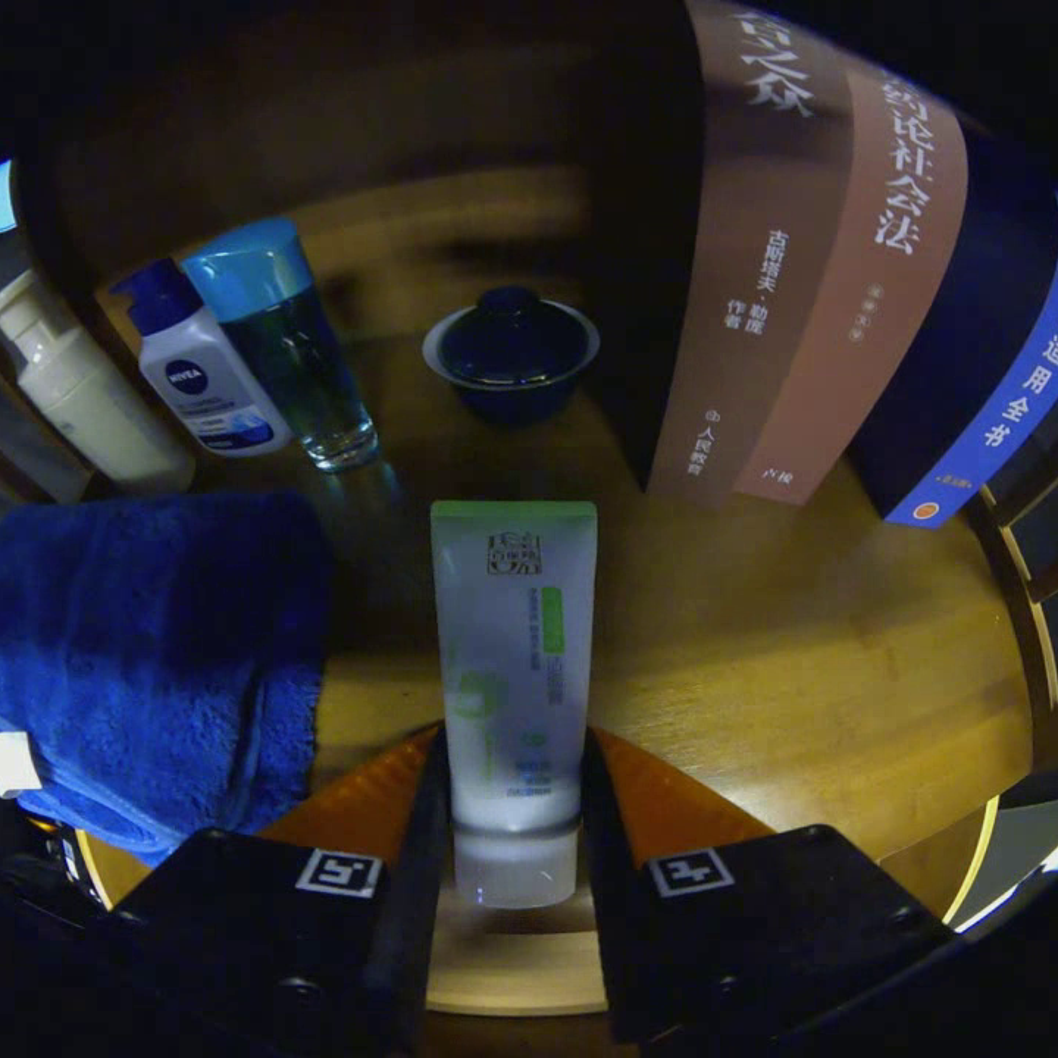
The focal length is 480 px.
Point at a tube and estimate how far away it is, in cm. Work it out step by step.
Location: (512, 548)
Opposite edges: (445, 704), (585, 704)
Size in the image = 585 - 445 = 140 px
Actual size: about 3.5 cm
Distance from the camera = focal length * actual size / size in the image = 480 * 3.5 / 140 = 12.0 cm
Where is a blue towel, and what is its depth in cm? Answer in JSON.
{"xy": [138, 607], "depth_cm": 11.7}
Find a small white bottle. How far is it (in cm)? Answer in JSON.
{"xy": [132, 457], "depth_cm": 17.6}
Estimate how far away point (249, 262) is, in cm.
11.2
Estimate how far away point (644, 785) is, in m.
0.098
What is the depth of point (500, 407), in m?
0.191
